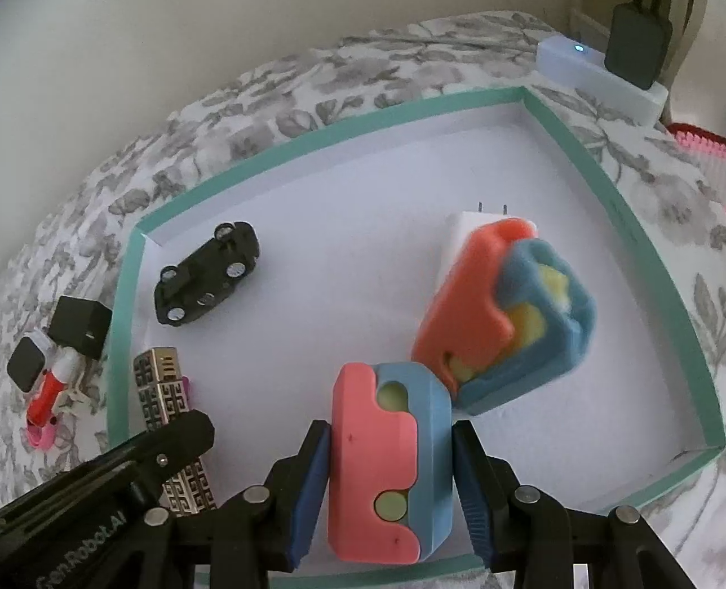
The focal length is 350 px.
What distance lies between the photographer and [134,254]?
0.211 m

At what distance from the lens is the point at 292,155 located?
0.208 metres

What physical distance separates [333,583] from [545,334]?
11.3 cm

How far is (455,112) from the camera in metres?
0.194

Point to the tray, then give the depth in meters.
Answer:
(122, 302), 0.191 meters

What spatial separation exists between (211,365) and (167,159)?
262mm

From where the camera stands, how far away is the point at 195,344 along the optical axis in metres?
0.185

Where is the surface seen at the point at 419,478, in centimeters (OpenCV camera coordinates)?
(1.7, 5.6, 9.4)

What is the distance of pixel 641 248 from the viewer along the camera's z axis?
4.78 inches

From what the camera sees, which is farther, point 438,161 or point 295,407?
point 438,161

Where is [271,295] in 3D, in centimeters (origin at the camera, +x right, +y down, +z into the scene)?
(-5.0, 0.0, 18.4)

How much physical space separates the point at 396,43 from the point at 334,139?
204 millimetres

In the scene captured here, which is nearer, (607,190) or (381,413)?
(381,413)

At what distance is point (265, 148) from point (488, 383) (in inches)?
9.57

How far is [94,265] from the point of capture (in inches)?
10.72

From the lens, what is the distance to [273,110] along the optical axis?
0.285 metres

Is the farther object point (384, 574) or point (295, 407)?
point (295, 407)

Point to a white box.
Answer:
(596, 74)

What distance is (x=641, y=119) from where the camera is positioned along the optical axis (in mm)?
180
